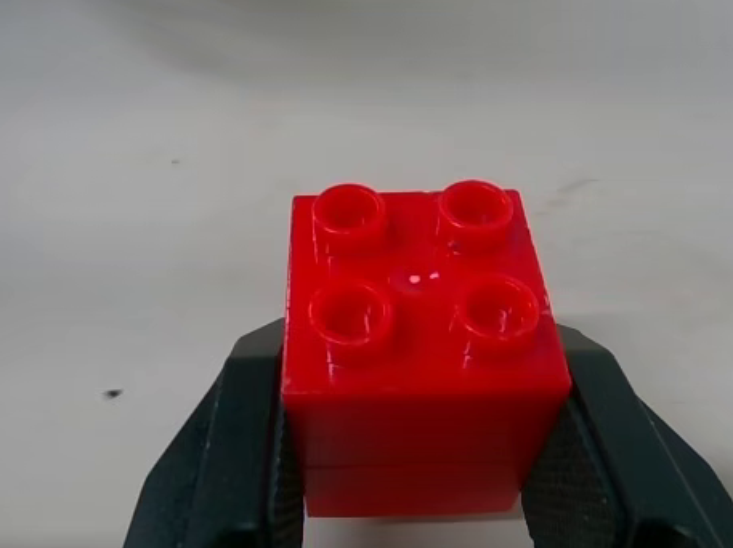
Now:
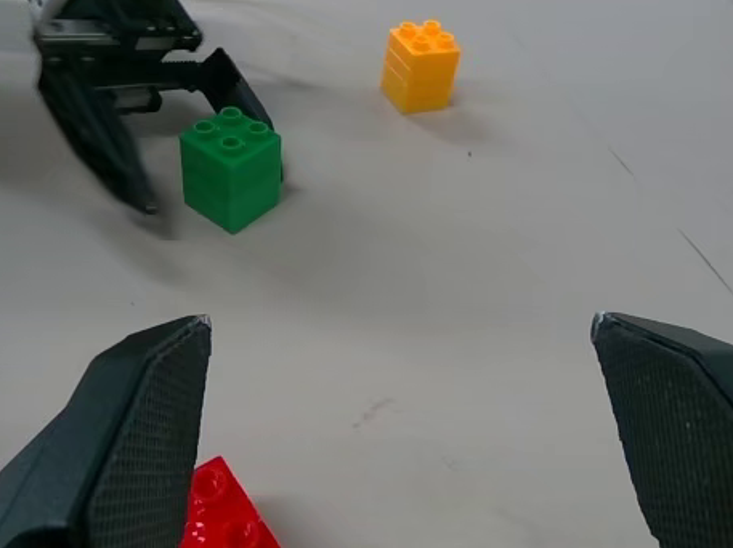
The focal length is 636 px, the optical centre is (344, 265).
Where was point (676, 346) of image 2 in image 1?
on the gripper
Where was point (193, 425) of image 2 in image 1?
on the gripper
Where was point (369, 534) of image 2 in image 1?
hidden
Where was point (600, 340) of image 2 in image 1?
on the gripper
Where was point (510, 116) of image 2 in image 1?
out of view
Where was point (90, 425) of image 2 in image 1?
on the gripper
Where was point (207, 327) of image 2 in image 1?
on the gripper
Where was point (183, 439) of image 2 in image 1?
on the gripper
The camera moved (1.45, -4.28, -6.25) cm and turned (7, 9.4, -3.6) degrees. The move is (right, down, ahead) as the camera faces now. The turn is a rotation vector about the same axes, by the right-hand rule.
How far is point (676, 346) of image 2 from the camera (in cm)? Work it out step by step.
In image 1: it moves with the camera, so can't triangulate
Estimated depth ≈ 8.0 cm
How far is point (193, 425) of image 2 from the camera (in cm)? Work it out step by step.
In image 1: it moves with the camera, so can't triangulate
Estimated depth ≈ 9.2 cm
